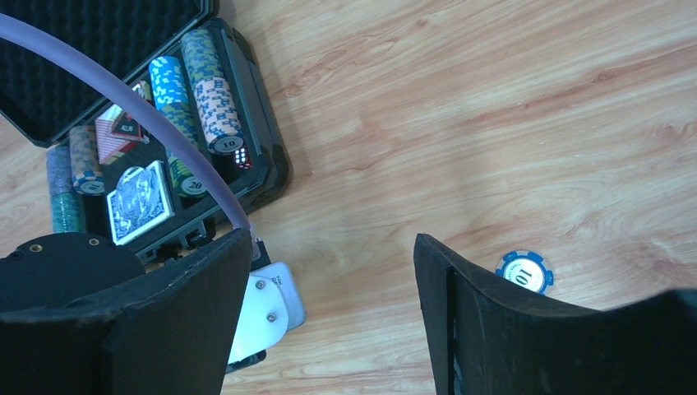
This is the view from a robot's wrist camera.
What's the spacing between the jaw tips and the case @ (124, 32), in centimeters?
42.2 cm
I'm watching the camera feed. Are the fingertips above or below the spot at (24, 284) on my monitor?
above
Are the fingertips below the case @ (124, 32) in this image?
yes
